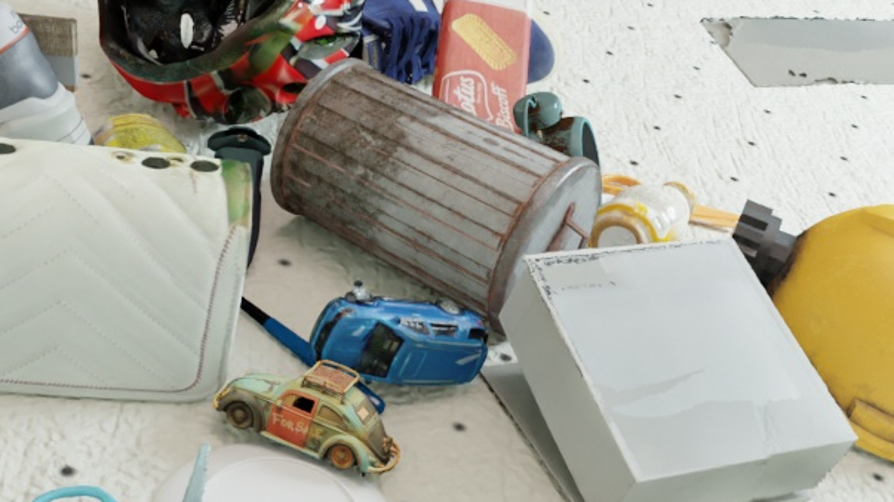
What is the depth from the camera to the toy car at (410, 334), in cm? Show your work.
Edges: (315, 322), (484, 364)
True size across the view ≈ 10.7 cm
Size in pixels = √((484 - 315)² + (364 - 322)²) = 174 px
Focal length ≈ 1360 px
Distance from the camera = focal length · true size / size in pixels = 1360 · 10.7 / 174 = 83.6 cm
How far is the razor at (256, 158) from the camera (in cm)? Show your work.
Edges: (209, 135), (252, 260)
True size across the view ≈ 9.4 cm
Size in pixels = √((252 - 209)² + (260 - 135)²) = 132 px
Distance from the camera = focal length · true size / size in pixels = 1360 · 9.4 / 132 = 96.8 cm
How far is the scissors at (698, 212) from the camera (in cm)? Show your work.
Edges: (603, 175), (737, 220)
True size across the view ≈ 11.5 cm
Size in pixels = √((737 - 603)² + (220 - 175)²) = 141 px
Distance from the camera = focal length · true size / size in pixels = 1360 · 11.5 / 141 = 110.9 cm
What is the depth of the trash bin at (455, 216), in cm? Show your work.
Edges: (308, 81), (582, 246)
True size across the view ≈ 22.0 cm
Size in pixels = √((582 - 308)² + (246 - 81)²) = 320 px
Distance from the camera = focal length · true size / size in pixels = 1360 · 22.0 / 320 = 93.5 cm
